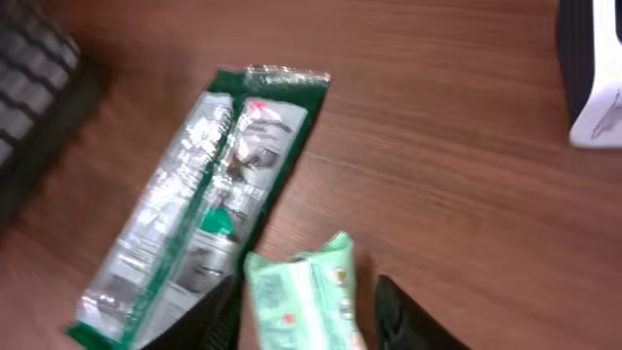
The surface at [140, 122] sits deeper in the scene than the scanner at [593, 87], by 7.6 inches.
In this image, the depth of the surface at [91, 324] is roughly 10.3 inches.
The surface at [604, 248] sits 7.5 inches from the camera.
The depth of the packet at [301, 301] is 7.8 inches.
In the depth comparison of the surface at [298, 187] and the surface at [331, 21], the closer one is the surface at [298, 187].
